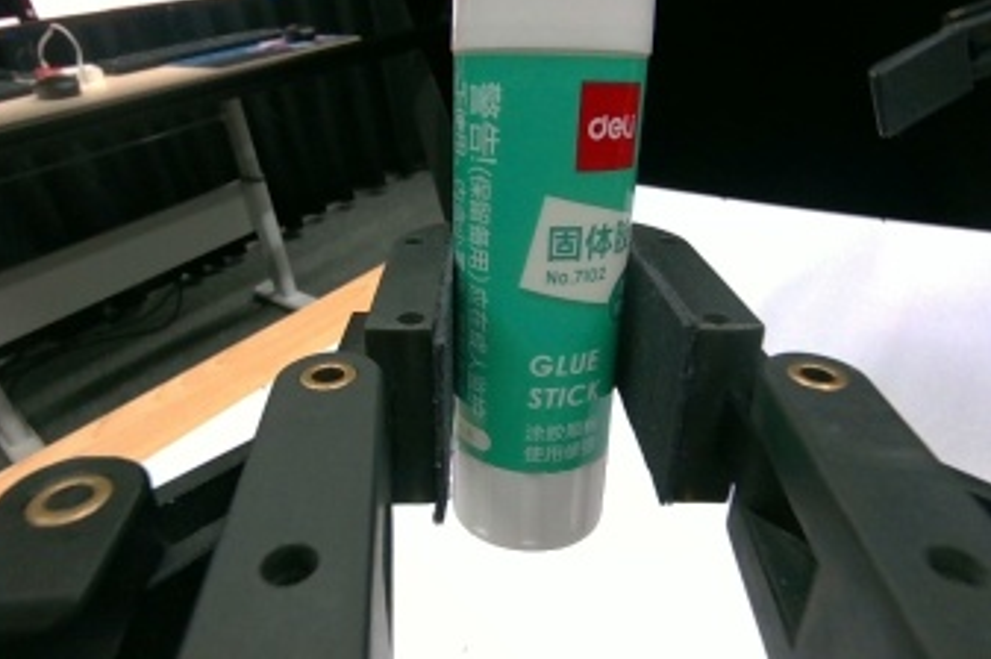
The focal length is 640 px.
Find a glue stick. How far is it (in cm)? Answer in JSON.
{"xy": [551, 7], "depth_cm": 7.0}
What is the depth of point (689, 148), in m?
1.09
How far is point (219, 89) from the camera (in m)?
1.10
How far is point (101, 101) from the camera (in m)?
1.00
